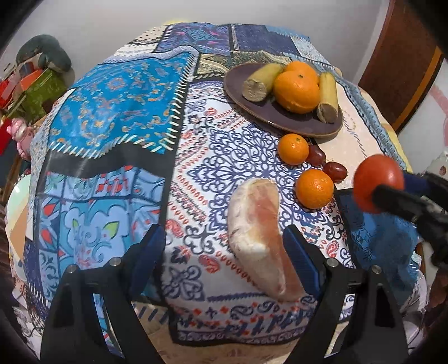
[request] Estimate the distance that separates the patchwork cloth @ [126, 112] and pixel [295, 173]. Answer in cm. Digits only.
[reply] 21.5
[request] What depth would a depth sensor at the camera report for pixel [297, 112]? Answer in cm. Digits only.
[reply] 20.3
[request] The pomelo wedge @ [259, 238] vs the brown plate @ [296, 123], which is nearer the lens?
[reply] pomelo wedge
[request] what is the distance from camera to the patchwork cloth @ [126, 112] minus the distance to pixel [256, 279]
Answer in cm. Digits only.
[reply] 7.9
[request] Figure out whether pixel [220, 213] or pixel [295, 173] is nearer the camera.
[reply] pixel [220, 213]
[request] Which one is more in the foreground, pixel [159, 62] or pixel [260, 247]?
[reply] pixel [260, 247]
